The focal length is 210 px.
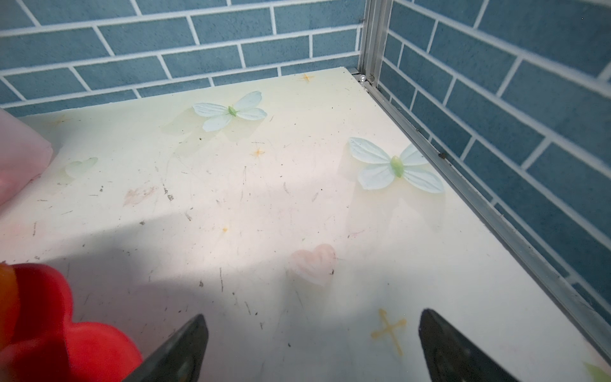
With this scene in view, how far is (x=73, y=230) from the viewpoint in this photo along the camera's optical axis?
200 mm

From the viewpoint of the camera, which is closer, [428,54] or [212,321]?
[212,321]

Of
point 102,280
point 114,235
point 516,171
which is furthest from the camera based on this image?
point 516,171

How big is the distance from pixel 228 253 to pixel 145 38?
355 mm

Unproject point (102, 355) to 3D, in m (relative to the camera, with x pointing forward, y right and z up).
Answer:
(0.100, -0.098, -0.068)

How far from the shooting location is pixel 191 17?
0.32 m

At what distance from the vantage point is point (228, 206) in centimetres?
21.2

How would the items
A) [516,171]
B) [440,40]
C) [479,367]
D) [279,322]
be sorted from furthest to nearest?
[440,40]
[516,171]
[279,322]
[479,367]

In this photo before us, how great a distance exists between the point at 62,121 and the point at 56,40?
0.10 meters

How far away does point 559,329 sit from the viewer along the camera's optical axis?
14.3 centimetres

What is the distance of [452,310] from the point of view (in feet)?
0.50

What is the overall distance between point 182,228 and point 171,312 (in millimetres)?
69

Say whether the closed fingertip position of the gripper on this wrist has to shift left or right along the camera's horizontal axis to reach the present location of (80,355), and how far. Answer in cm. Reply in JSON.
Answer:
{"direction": "left", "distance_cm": 11.1}

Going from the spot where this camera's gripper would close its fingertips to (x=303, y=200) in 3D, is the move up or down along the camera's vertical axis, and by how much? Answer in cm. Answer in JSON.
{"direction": "up", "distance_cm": 4.9}

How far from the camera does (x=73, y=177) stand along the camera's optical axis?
0.797ft

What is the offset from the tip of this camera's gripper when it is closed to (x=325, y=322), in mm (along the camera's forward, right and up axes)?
(54, 12, -29)

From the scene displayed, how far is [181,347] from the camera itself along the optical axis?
74mm

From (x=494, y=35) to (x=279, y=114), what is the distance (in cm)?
25.2

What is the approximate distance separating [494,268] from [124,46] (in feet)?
1.73

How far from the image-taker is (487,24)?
0.728 feet

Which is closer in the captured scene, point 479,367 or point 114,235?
point 479,367

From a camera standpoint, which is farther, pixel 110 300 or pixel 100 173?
pixel 100 173

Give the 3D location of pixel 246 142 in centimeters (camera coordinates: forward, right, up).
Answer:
(27.4, -8.1, 6.8)

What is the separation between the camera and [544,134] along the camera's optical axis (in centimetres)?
19.6

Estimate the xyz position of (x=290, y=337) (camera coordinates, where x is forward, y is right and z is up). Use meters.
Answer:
(0.143, -0.013, -0.086)

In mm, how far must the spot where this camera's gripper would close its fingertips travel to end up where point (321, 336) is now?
61

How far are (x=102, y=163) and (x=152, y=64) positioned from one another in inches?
7.43
